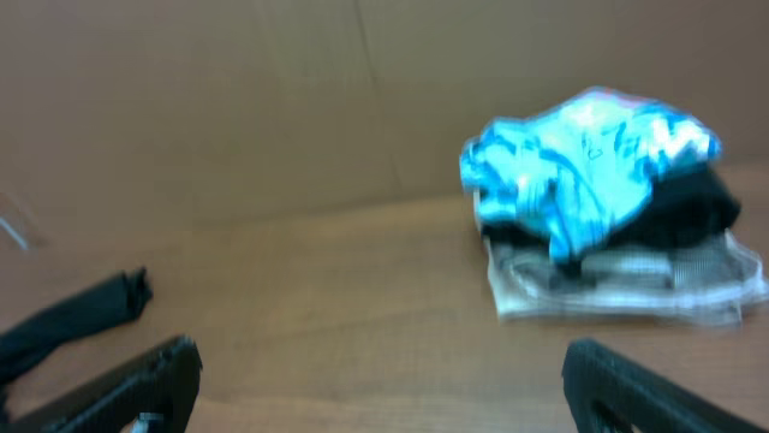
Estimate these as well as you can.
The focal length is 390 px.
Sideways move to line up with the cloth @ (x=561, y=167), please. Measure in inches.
It comes to 6.9 in to the right.
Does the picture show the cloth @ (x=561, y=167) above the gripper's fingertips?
Yes.
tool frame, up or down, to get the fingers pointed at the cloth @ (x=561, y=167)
Go down.
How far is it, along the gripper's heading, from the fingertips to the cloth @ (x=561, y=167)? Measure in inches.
Estimated 11.7 in.
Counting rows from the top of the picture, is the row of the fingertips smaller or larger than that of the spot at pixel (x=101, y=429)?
The row number is smaller for the fingertips.
